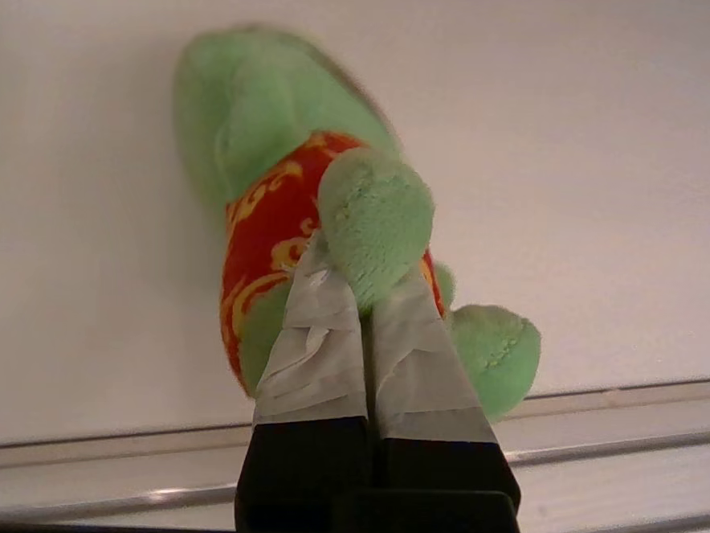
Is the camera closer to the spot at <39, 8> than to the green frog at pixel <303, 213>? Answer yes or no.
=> No
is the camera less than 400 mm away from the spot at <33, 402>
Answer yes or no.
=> Yes
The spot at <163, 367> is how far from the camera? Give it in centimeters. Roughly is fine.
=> Approximately 24 cm
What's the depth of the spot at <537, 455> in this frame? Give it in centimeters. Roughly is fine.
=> Approximately 28 cm
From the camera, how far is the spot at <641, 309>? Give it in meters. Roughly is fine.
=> Approximately 0.33 m
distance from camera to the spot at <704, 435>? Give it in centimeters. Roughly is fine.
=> Approximately 32 cm
